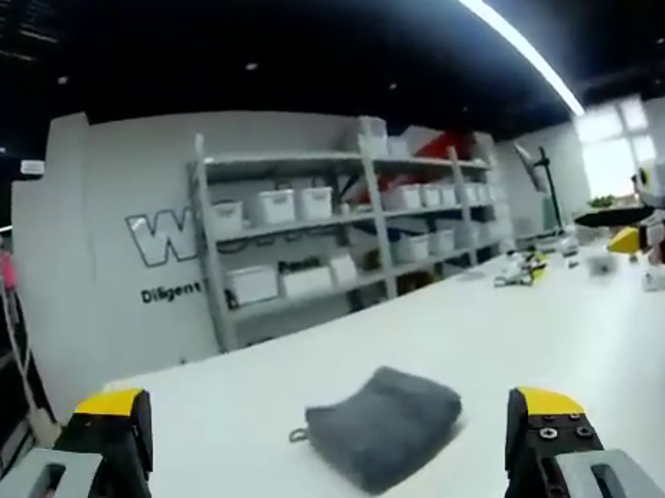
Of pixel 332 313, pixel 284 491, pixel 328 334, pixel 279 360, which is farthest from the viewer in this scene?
pixel 332 313

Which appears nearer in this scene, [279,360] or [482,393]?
[482,393]

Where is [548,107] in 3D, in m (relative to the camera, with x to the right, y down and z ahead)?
(3.912, -2.584, 4.071)

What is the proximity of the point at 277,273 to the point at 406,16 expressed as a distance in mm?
2754

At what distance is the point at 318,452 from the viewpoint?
37.5cm

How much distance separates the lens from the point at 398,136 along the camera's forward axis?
4103 mm

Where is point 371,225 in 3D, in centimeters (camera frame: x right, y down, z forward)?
(45.9, -27.3, 359.2)

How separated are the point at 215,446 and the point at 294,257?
2.69m

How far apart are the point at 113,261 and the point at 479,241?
428.4cm

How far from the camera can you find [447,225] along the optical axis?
404.7 cm

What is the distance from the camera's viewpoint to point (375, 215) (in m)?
2.74

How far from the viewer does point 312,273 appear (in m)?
2.71

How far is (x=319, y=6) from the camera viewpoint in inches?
73.91

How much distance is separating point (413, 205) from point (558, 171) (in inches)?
144.51

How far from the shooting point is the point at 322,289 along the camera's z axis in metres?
2.63

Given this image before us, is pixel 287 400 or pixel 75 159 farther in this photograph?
pixel 75 159

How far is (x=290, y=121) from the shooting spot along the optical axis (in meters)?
3.27

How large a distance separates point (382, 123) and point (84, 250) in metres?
3.10

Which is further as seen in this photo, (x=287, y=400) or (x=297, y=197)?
(x=297, y=197)

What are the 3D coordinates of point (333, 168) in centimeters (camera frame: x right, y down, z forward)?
(1.6, -81.8, 302.9)

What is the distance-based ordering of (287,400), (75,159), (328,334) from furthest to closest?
1. (75,159)
2. (328,334)
3. (287,400)

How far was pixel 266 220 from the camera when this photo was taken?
2270 millimetres

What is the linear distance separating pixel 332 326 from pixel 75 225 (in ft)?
7.47
